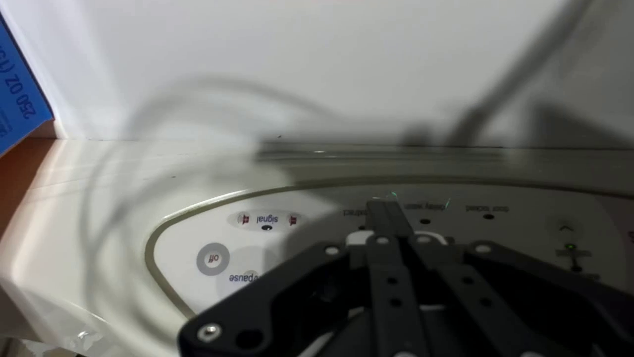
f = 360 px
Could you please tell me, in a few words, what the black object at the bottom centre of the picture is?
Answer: The robot's gripper
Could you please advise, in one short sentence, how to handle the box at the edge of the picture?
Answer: Grip it gently by its sides and keep it level so that it doesn't tip or get crushed.
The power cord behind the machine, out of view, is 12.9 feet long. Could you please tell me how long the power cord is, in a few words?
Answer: 12.9 feet
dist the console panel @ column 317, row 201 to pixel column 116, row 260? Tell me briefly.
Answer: approx 4.7 inches
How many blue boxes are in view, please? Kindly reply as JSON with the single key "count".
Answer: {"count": 1}
